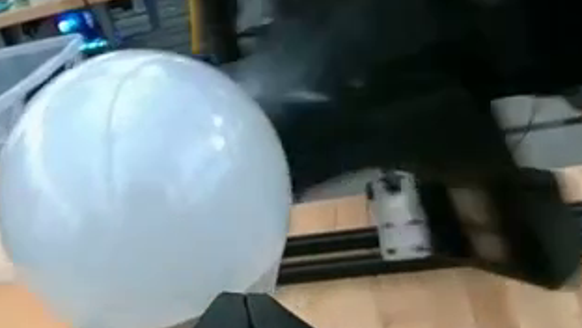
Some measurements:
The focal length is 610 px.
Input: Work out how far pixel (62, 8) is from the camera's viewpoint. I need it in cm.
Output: 229.5 cm
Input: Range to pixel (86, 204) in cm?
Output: 11.2 cm
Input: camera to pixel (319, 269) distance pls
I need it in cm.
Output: 74.3 cm
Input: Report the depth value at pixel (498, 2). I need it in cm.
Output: 15.8 cm
